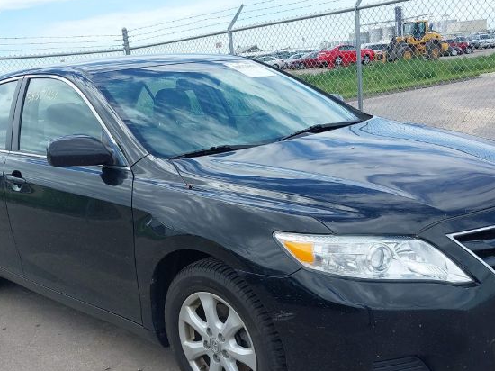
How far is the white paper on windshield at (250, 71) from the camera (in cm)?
463.7
